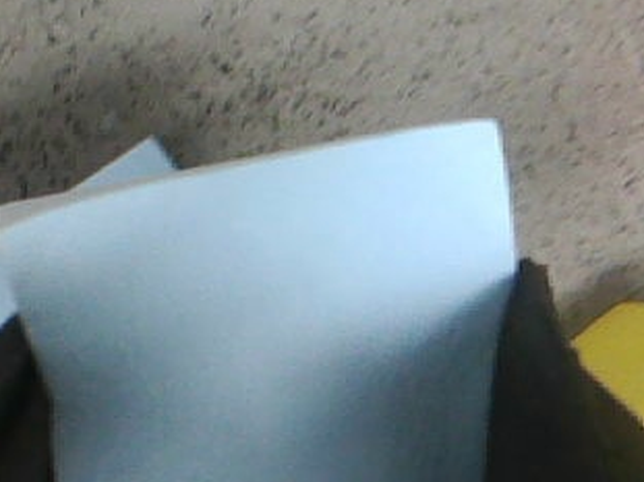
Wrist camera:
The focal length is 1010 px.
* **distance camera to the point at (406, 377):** 118 mm
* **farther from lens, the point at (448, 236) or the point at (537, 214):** The point at (537, 214)
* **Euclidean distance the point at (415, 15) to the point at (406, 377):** 184 mm
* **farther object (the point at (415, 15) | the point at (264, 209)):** The point at (415, 15)
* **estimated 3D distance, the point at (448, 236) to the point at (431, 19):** 180 mm
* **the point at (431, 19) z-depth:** 285 mm
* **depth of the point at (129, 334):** 108 mm
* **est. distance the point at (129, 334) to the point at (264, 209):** 19 mm
